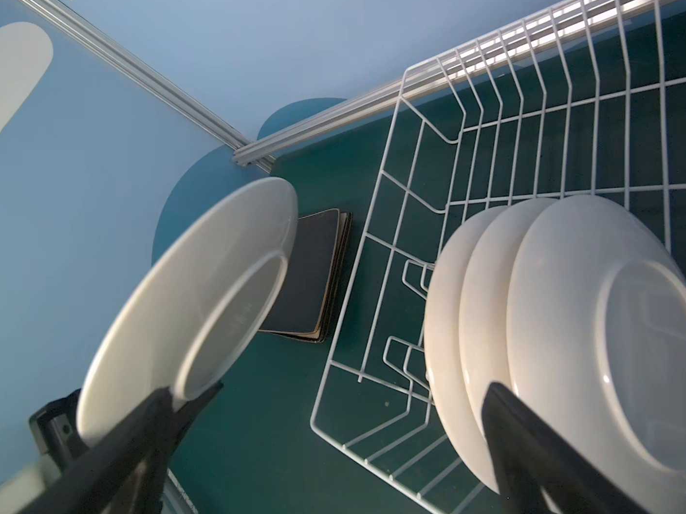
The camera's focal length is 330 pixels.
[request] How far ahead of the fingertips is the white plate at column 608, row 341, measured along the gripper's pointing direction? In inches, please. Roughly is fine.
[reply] Close to 3 in.
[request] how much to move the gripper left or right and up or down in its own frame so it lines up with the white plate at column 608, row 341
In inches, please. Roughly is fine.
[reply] The gripper should go 6 in right and 2 in down.
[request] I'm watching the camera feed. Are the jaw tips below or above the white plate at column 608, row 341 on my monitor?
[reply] In the 2D image, the jaw tips are below the white plate at column 608, row 341.
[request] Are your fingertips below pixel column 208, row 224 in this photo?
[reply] Yes.
